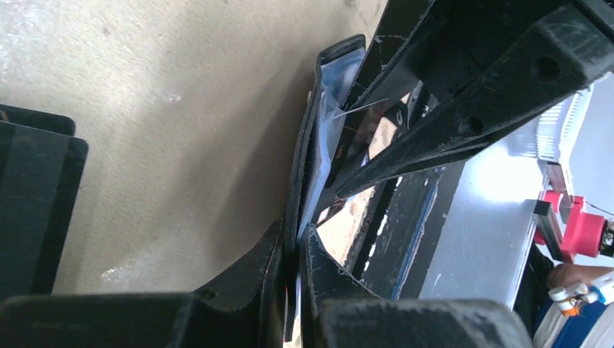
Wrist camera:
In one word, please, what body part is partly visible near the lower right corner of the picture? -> Hand
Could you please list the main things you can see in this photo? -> I can see black gripper fingers, a thin dark-edged item held upright, a flat black item on a speckled beige surface, and some white and red items in the background.
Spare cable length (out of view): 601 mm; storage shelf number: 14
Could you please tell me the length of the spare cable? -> The spare cable is 601 mm long.
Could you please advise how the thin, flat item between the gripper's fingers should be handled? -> Hold it gently but steadily, using light pressure so that it doesn't bend or slip.
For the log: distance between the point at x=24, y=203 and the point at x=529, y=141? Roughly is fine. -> 66 centimetres
